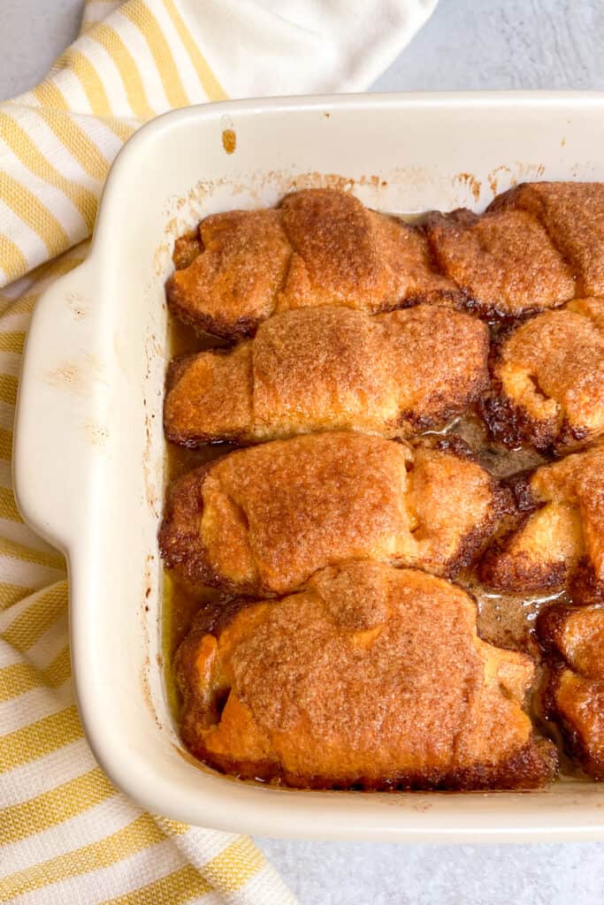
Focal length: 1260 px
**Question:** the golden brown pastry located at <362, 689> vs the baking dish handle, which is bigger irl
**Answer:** the golden brown pastry

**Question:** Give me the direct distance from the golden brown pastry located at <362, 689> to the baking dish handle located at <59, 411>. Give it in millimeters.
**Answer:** ~134 mm

